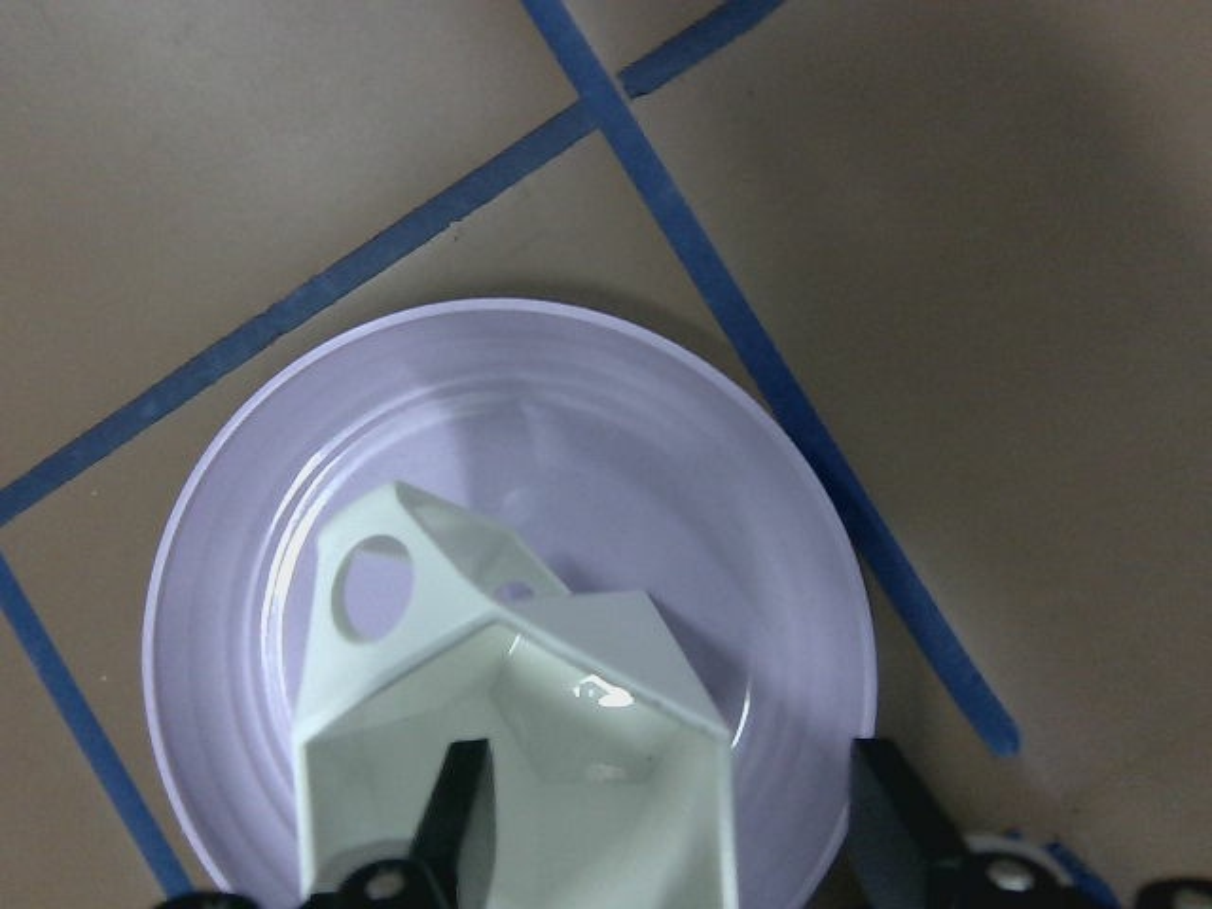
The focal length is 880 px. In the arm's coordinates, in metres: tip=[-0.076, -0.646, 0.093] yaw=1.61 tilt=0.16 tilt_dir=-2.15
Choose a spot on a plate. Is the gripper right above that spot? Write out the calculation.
Plate: pixel (553, 417)
Where the gripper would land: (695, 658)
Offset right in the picture ≈ -0.039 m
Offset up in the picture ≈ 0.068 m
Picture right, in the arm's axes = (cos(yaw), sin(yaw)) = (cos(1.61), sin(1.61)) = (-0.039, 0.999)
Picture up, in the arm's axes = (-sin(yaw), cos(yaw)) = (-0.999, -0.039)
Move = offset right × picture right + offset up × picture up = -0.039 × (-0.039, 0.999) + 0.068 × (-0.999, -0.039) = (-0.066, -0.042) m
New position = tip + move = (-0.076, -0.646) + (-0.066, -0.042) = (-0.142, -0.688) m
Distance to move = √((-0.066)² + (-0.042)²) = 0.078 m
Lined up (within 0.02 m)? 0.078 ≥ 0.02, so no
